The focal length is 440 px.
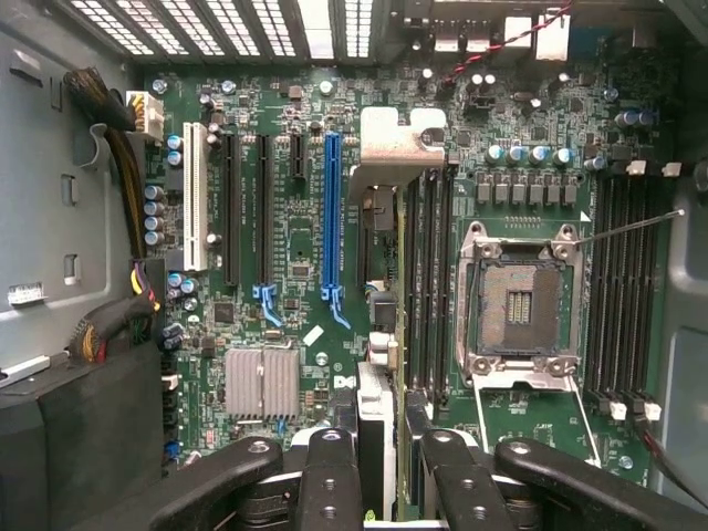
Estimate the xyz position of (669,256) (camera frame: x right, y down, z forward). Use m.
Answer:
(0.196, -0.009, 0.266)

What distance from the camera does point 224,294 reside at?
27.0 centimetres

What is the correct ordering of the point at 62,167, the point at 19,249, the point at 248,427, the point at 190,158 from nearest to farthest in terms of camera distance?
the point at 19,249 < the point at 62,167 < the point at 190,158 < the point at 248,427

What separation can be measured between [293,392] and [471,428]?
0.376 ft

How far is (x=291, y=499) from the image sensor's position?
0.315 feet

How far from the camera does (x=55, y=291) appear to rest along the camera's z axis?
7.87 inches

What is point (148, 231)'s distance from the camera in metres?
0.26

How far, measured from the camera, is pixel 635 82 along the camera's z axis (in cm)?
25.9

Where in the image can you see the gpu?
[377, 332]

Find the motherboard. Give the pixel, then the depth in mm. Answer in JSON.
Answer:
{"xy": [299, 253], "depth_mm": 266}

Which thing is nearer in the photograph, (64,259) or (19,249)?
(19,249)

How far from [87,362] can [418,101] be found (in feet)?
0.74

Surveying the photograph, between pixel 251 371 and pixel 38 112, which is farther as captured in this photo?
pixel 251 371

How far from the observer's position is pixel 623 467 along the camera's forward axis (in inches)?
10.89

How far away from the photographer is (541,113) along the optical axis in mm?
260

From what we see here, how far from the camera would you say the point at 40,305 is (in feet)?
0.62

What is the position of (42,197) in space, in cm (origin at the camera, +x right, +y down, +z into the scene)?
(-13.7, -3.3, 19.1)

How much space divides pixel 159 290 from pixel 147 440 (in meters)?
0.09

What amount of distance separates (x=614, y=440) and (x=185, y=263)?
289 mm
